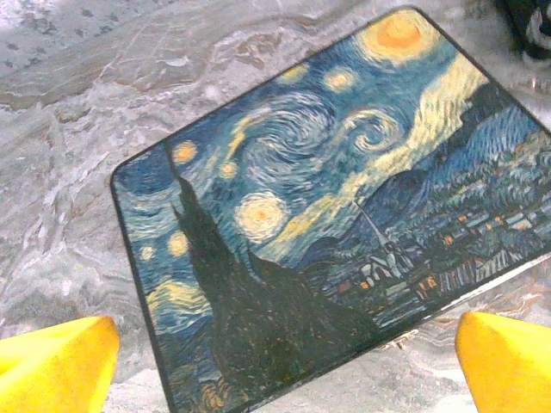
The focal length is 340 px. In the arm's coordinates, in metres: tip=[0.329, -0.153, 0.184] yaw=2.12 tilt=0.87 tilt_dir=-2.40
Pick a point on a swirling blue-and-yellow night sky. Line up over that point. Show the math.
Swirling blue-and-yellow night sky: at (327, 215)
Going straight down, the gripper lands at: (322, 342)
Offset right in the image ≈ 0.006 m
Offset up in the image ≈ 0.065 m
Image right, in the arm's axes = (cos(yaw), sin(yaw)) = (cos(2.12), sin(2.12)) = (-0.522, 0.853)
Image up, in the arm's axes = (-sin(yaw), cos(yaw)) = (-0.853, -0.522)
Move = offset right × image right + offset up × image up = 0.006 × (-0.522, 0.853) + 0.065 × (-0.853, -0.522) = (-0.059, -0.029) m
Target = tip + move = (0.329, -0.153) + (-0.059, -0.029) = (0.270, -0.182) m
Distance to move = √((-0.059)² + (-0.029)²) = 0.066 m
Lined up already (within 0.02 m)? 0.066 ≥ 0.02, so no
